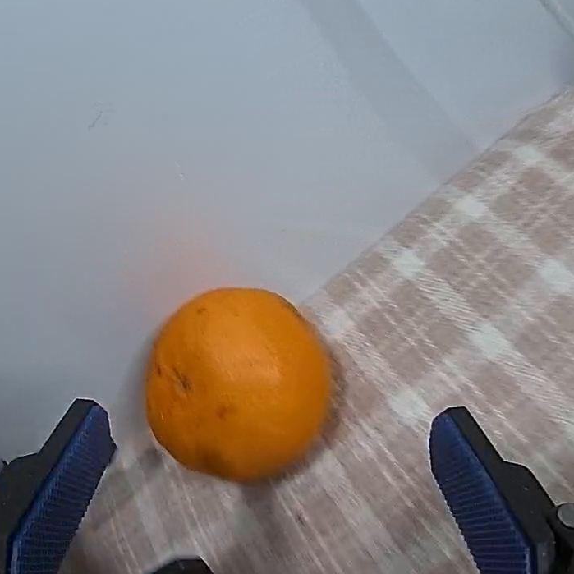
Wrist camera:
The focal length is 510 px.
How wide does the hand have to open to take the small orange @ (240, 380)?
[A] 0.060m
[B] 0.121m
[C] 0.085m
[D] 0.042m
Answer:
[A] 0.060m
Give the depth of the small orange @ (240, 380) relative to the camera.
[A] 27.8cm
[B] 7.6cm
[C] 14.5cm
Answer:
[C] 14.5cm
